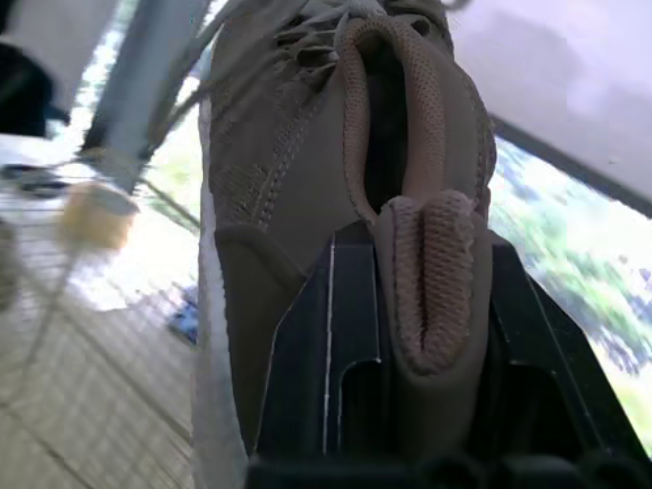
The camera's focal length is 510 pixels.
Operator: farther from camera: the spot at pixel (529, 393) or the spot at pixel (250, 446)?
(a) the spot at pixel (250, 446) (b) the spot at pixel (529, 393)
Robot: a
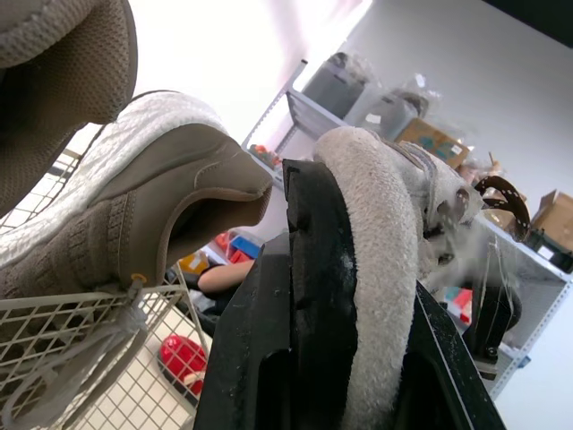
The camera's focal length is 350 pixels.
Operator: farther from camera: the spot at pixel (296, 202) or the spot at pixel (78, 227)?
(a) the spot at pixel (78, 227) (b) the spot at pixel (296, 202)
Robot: a
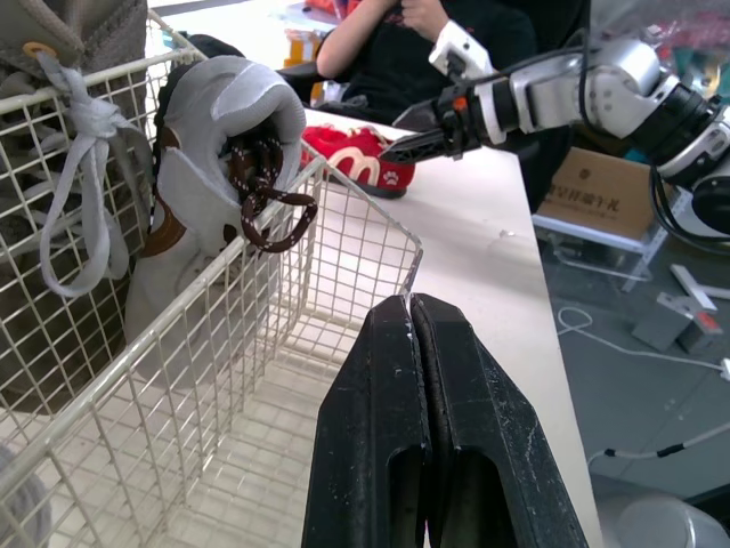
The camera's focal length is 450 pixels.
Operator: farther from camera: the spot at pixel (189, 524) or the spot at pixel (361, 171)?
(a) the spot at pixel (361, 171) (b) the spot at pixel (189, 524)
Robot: a
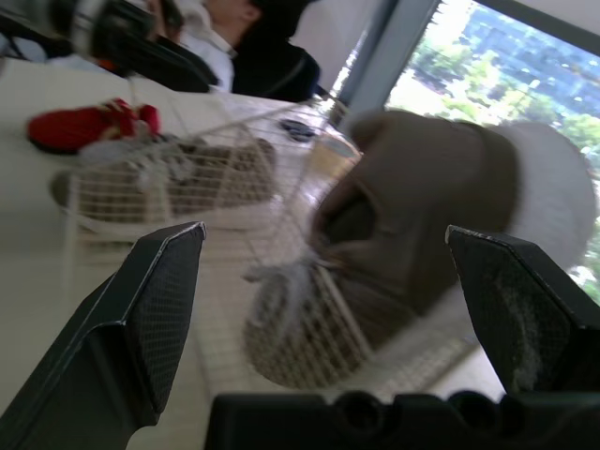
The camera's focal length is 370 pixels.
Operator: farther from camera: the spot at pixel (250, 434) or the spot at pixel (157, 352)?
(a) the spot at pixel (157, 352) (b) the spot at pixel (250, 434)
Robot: a
